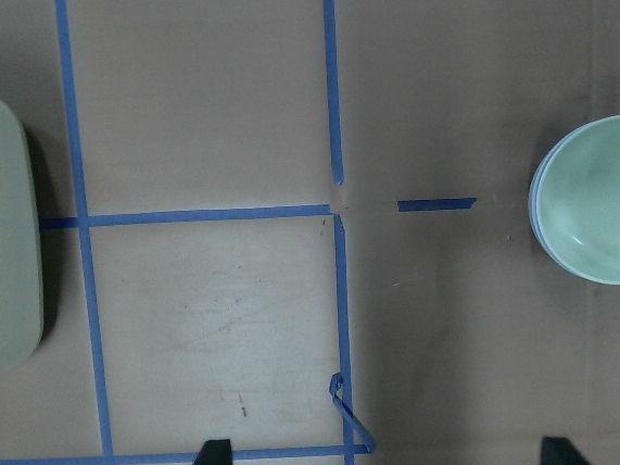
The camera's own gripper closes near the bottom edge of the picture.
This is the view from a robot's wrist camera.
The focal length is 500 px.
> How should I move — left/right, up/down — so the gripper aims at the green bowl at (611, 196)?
22.9 centimeters right / 8.6 centimeters up
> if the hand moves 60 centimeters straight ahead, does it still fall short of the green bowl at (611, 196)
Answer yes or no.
no
